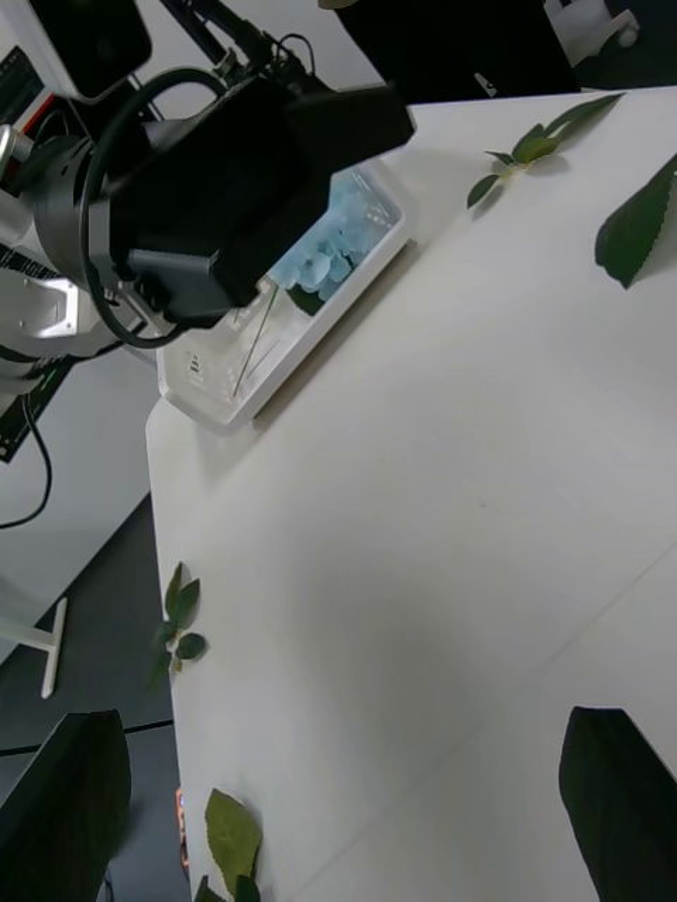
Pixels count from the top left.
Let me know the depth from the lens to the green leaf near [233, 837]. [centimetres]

39.9

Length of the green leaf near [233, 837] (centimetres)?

6.6

